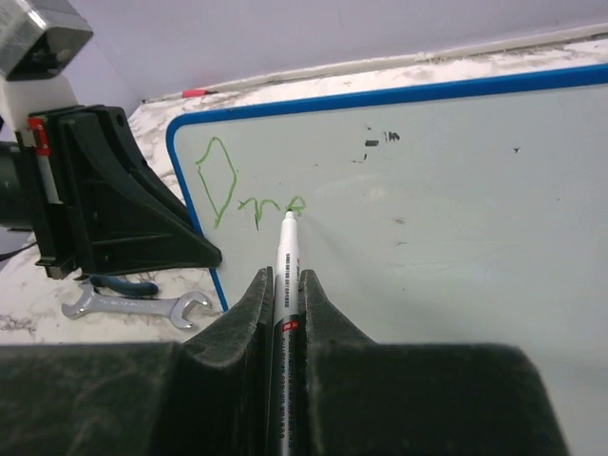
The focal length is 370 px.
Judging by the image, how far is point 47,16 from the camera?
0.585ft

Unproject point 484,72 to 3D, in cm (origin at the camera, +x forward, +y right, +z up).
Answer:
(46.1, 22.2, 19.8)

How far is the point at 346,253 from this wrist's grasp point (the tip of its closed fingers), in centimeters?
6.4

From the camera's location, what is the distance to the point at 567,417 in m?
0.194

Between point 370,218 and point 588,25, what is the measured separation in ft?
1.572

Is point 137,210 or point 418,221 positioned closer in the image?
point 418,221

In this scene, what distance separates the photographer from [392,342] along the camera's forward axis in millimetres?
224

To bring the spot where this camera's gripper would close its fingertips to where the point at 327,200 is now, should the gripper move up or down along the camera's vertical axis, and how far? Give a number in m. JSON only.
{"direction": "up", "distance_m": 0.035}

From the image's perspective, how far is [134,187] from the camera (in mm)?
231

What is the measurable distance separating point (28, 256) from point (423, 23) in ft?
2.287

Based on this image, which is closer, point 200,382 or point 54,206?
point 200,382

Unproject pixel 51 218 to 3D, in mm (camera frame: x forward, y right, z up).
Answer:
(219, -152, 7)

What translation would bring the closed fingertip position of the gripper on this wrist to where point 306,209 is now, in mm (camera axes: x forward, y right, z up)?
(54, 5, 31)

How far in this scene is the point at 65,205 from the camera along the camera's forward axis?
222 millimetres

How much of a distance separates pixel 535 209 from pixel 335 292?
0.379 ft

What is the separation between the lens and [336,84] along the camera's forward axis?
1.853 feet

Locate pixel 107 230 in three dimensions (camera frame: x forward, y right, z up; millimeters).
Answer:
(239, -129, 0)

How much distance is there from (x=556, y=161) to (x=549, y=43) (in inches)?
17.52

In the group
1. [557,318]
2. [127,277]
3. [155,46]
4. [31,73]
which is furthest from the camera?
[155,46]

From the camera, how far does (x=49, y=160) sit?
0.676 ft

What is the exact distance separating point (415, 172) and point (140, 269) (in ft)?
0.612

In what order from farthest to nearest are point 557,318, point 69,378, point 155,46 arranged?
point 155,46 > point 557,318 > point 69,378

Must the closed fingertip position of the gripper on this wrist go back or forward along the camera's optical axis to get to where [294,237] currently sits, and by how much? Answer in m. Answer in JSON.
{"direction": "forward", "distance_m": 0.021}

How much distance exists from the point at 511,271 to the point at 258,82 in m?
0.607

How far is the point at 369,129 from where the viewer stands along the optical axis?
16.6 cm

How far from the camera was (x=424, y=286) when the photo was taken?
19.4cm

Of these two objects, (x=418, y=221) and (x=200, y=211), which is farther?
(x=200, y=211)
